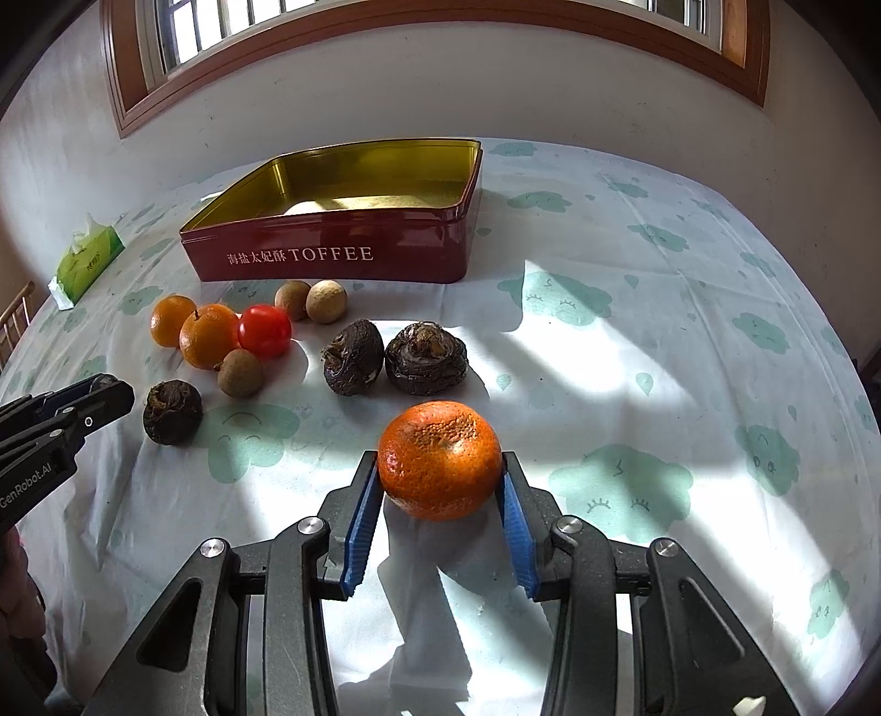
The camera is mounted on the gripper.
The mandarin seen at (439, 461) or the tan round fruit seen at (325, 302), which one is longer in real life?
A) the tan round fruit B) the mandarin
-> B
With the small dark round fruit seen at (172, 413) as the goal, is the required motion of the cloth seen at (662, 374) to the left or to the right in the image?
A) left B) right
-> A
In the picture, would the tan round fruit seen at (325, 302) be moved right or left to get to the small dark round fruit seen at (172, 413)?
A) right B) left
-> B
